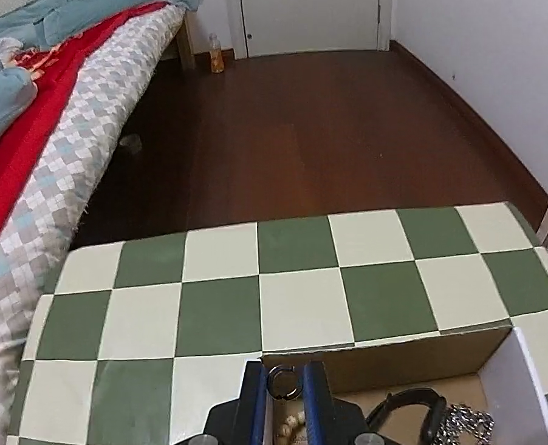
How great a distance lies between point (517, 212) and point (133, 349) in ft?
1.47

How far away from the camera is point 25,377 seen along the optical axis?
0.908 feet

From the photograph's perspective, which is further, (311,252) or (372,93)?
(372,93)

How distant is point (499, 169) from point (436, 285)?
112.1cm

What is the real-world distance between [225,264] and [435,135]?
1.26 m

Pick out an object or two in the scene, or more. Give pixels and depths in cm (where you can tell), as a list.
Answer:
- small dark ring (282, 384)
- silver chain (465, 436)
- open cardboard box (531, 384): 17.7 cm

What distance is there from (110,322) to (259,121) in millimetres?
1263

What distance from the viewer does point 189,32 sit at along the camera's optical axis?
1.89 m

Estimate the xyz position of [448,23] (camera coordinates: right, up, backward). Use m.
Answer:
(0.756, 0.916, -1.368)

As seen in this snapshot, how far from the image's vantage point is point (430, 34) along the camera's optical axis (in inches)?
61.35

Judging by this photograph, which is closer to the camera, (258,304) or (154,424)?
(154,424)

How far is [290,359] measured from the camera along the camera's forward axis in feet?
0.70

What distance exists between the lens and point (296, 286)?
33.3cm

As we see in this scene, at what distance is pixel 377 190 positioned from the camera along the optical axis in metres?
1.11

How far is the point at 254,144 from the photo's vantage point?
1344 mm

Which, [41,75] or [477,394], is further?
[41,75]

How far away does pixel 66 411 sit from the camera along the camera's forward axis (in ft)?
0.83

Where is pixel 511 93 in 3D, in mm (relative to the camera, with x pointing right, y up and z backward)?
(811, 479, -1055)
